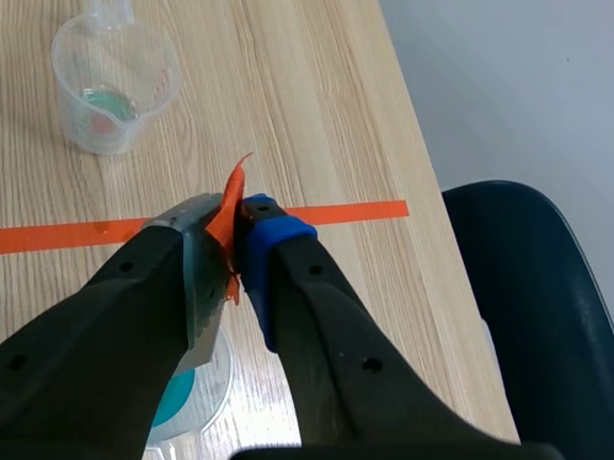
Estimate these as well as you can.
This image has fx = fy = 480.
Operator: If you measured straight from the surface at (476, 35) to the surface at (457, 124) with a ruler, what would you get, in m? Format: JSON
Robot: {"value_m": 0.25}
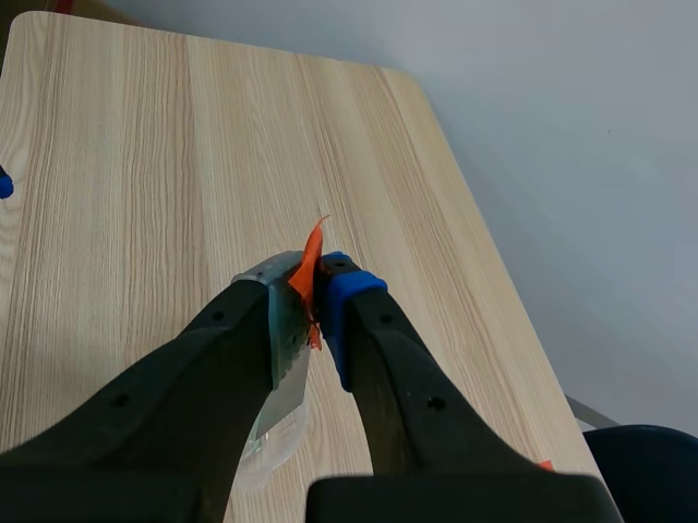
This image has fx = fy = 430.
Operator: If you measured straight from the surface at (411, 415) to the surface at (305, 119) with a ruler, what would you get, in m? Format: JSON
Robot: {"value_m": 0.60}
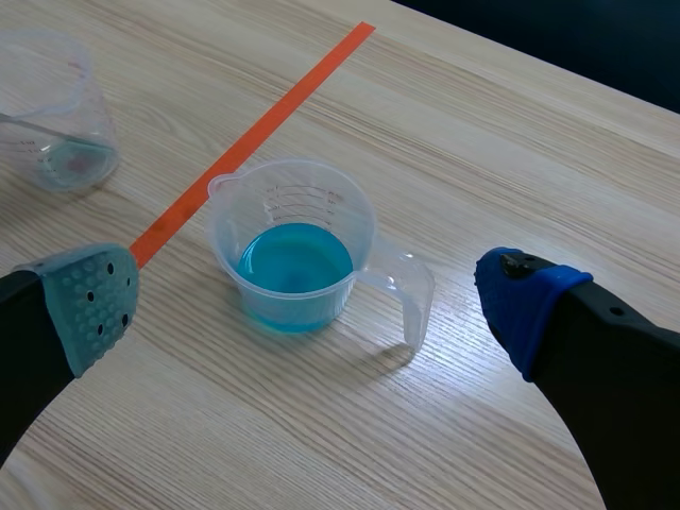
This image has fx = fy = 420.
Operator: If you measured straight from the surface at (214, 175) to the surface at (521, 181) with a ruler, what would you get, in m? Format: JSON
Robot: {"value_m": 0.28}
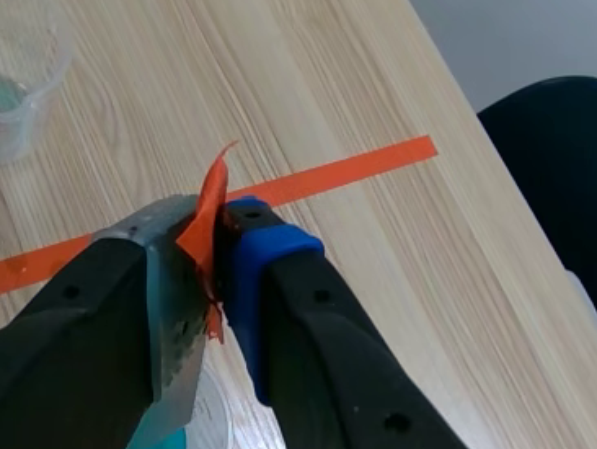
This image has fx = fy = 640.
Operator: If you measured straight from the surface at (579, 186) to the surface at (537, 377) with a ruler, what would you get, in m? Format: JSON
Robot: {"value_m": 0.18}
